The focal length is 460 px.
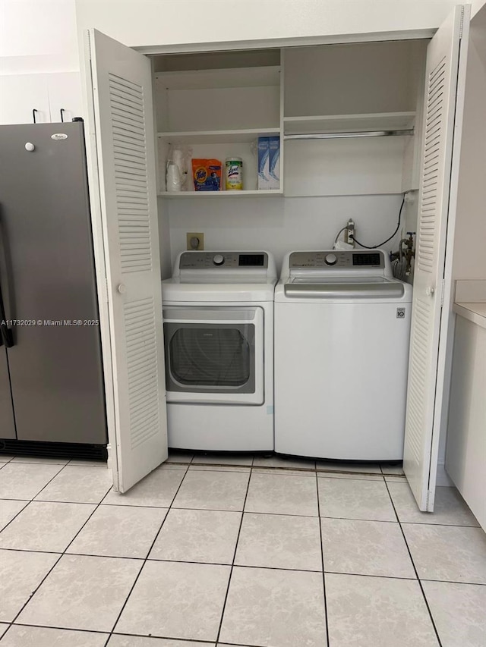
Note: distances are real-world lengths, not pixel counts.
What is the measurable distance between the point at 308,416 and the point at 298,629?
3.45ft

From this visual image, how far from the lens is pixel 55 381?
7.99 ft

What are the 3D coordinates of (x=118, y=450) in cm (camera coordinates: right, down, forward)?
(-57, 58, 211)

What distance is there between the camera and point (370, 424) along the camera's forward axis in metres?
2.31

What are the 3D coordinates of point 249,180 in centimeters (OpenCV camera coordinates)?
(4, -89, 287)

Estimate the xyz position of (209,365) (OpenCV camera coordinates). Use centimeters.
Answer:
(-17, 22, 244)

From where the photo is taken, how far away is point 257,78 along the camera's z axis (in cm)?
264

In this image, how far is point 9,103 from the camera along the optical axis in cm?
276

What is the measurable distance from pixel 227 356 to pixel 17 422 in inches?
48.1

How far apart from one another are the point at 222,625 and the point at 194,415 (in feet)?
3.72

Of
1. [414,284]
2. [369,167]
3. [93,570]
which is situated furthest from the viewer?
[369,167]

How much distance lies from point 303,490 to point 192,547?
0.63 m

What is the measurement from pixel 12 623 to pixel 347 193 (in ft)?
8.45

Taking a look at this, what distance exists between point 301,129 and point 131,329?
1.55 m

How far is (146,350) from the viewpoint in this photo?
226cm

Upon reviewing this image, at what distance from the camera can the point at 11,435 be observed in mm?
2553

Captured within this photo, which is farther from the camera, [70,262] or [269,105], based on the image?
[269,105]

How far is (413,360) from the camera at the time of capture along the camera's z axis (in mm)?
2133

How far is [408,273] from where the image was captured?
8.02 ft

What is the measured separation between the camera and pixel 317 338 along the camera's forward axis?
7.41 feet

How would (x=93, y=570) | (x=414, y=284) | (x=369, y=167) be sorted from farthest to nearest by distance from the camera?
1. (x=369, y=167)
2. (x=414, y=284)
3. (x=93, y=570)

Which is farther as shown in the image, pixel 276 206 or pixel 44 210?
pixel 276 206

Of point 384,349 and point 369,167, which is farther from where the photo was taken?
point 369,167
